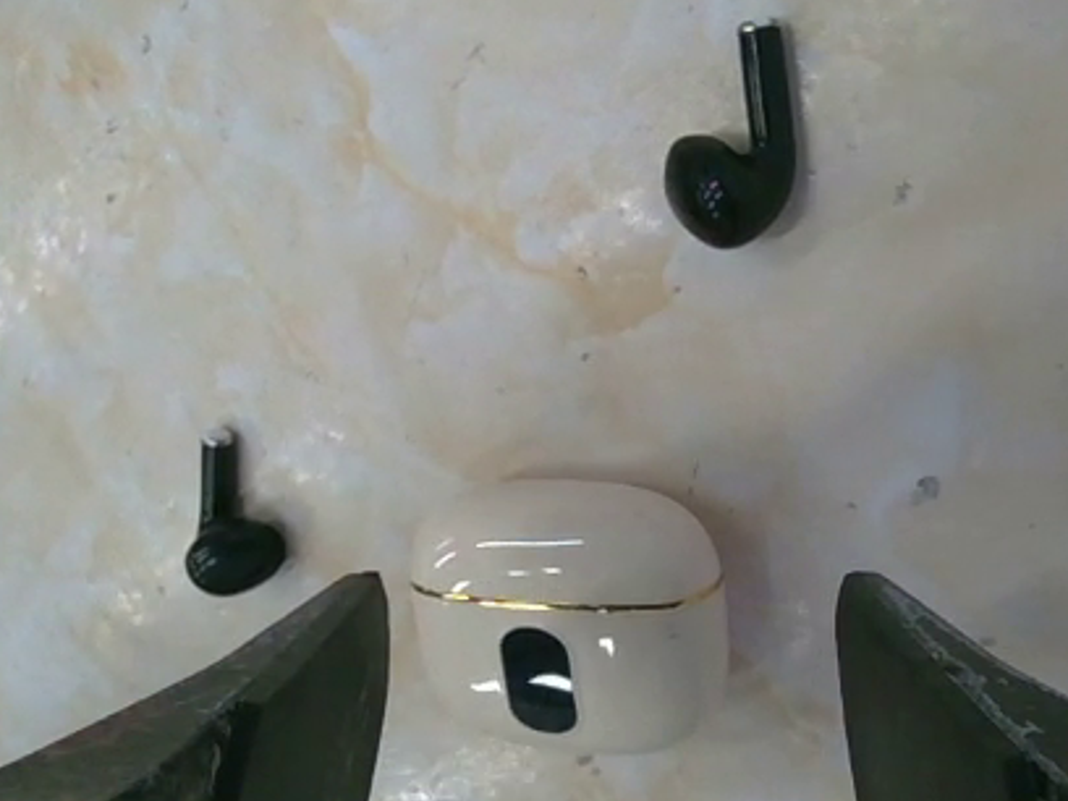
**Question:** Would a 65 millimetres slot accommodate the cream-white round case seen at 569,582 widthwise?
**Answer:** yes

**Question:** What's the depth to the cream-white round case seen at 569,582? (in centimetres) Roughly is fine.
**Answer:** around 17 centimetres

